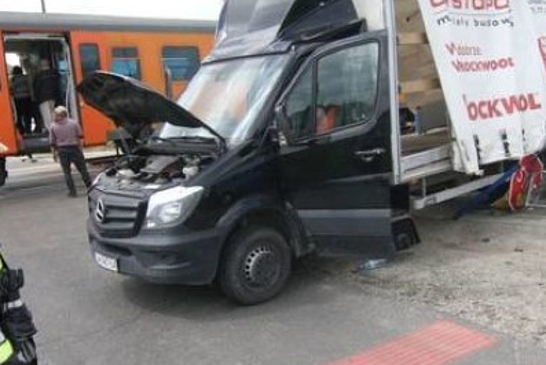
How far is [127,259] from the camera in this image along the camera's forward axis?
5157 millimetres

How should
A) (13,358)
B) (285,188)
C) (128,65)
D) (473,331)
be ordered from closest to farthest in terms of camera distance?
(13,358), (473,331), (285,188), (128,65)

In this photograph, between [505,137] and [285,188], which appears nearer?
[285,188]

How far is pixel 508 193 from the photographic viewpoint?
25.8 ft

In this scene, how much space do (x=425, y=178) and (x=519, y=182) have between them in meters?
1.70

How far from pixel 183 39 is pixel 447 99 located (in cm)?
1007

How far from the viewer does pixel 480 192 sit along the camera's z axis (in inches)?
312

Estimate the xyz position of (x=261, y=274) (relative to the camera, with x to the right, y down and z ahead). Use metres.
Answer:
(-0.09, 0.80, 5.37)

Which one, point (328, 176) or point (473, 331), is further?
point (328, 176)

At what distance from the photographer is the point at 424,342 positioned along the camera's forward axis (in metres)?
4.48

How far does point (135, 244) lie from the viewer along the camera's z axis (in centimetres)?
503

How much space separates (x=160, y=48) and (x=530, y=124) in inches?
380

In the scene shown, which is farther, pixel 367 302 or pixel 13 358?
pixel 367 302

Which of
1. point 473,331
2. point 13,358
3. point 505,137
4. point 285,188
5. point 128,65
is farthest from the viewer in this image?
point 128,65

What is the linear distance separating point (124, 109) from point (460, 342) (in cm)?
347

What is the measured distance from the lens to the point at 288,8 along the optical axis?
228 inches

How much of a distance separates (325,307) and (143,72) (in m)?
10.6

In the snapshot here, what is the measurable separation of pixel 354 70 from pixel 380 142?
702mm

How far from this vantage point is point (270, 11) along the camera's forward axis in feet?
19.8

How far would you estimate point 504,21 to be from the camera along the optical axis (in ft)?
23.8

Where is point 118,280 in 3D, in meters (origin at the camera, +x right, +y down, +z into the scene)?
(-1.59, 1.01, 6.39)

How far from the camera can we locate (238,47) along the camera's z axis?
619 cm

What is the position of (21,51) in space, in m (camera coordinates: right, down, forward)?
(-5.89, -3.06, 14.60)
